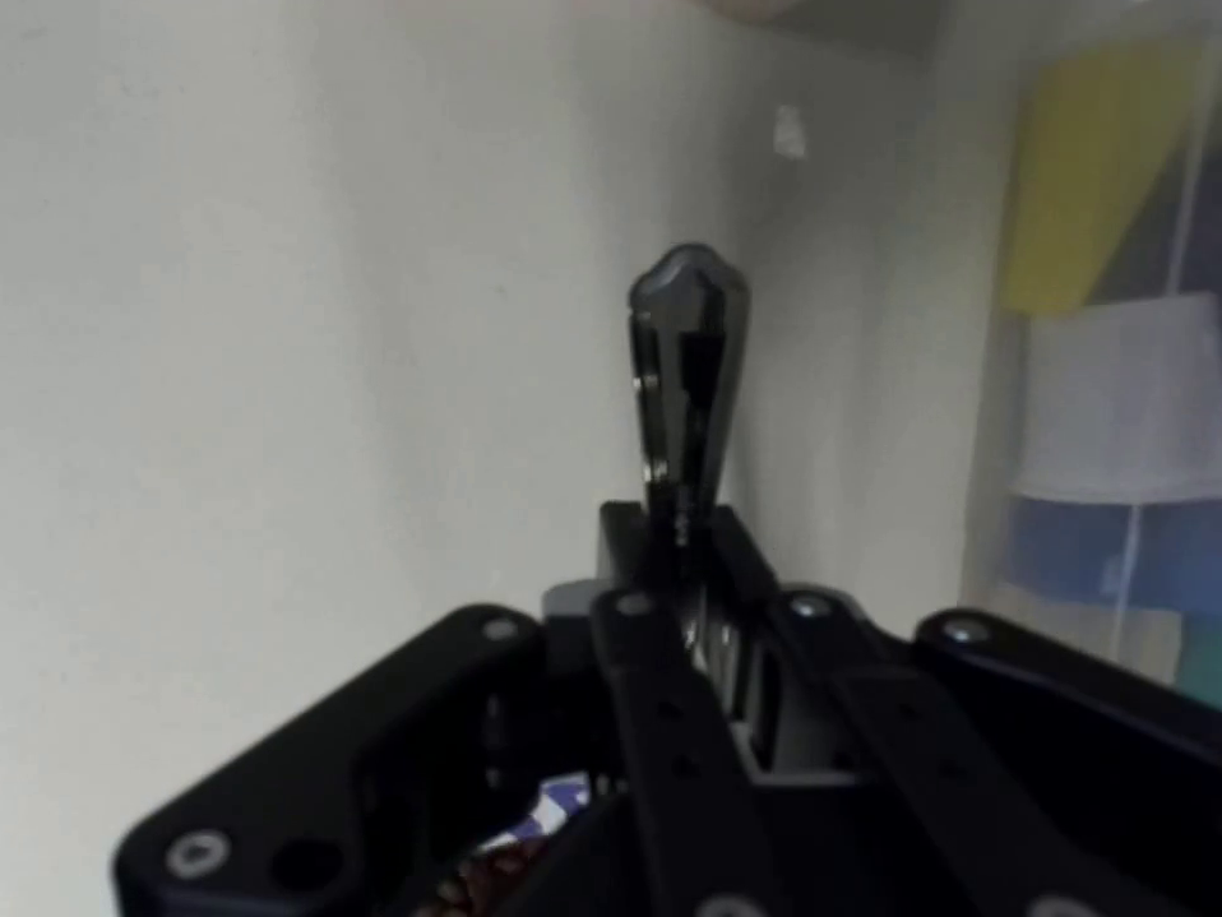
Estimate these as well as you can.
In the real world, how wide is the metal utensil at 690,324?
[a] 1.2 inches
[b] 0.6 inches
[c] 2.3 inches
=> b
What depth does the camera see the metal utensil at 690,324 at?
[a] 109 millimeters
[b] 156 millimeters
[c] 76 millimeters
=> b
